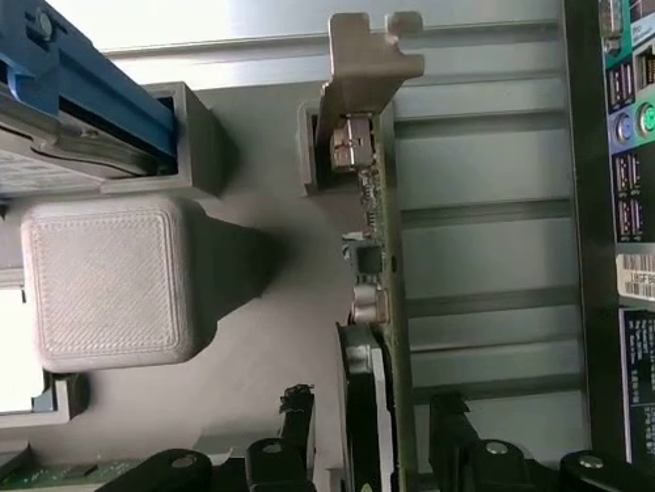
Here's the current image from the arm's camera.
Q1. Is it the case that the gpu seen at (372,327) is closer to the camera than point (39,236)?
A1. nope

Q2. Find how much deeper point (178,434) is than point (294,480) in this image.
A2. about 13.5cm

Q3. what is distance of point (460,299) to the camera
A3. about 22.6cm

